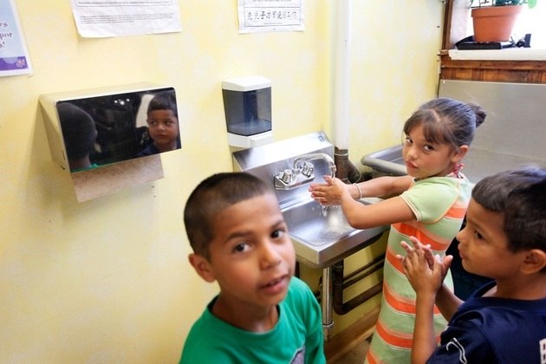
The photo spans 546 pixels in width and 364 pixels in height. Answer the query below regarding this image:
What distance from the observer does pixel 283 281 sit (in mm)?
705

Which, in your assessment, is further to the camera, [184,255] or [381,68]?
[381,68]

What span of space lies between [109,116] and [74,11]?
0.88 feet

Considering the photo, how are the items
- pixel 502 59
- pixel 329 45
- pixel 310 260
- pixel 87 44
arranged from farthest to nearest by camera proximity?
pixel 502 59
pixel 329 45
pixel 310 260
pixel 87 44

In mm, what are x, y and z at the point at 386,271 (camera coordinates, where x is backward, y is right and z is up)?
(-1296, 365, -288)

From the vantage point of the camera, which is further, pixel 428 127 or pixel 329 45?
pixel 329 45

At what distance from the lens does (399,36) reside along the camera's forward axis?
1747 millimetres

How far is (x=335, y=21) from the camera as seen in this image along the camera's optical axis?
147cm

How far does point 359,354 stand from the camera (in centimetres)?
194

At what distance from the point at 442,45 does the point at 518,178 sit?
4.41ft

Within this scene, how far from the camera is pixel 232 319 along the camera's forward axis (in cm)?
77

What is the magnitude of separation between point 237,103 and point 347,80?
19.4 inches

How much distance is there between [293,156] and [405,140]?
17.2 inches

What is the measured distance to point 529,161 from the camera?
1785mm

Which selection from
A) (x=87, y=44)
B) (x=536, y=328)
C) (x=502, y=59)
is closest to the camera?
(x=536, y=328)

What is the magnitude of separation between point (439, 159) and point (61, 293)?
42.9 inches

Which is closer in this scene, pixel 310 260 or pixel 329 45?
pixel 310 260

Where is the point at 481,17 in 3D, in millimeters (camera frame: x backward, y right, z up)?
(-1796, 926, 730)

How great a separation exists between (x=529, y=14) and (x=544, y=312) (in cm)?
165

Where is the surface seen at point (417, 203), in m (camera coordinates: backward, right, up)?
(-1.12, 0.40, -0.06)

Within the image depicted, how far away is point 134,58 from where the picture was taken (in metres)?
1.07

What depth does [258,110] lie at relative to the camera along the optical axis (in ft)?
4.29

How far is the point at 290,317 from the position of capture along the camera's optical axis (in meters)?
0.84
